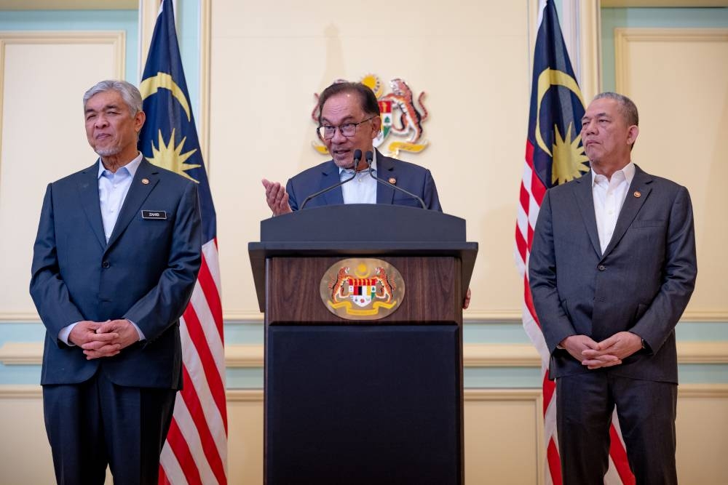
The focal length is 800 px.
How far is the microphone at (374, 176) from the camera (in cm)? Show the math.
Opposite edges: (366, 152), (426, 209)
True size parallel to the image plane ≈ 24.1 cm
Apparent size = sqrt((426 - 366)^2 + (209 - 152)^2) = 83 px
Distance from the camera = focal length * true size / apparent size = 800 * 24.1 / 83 = 232.3 cm
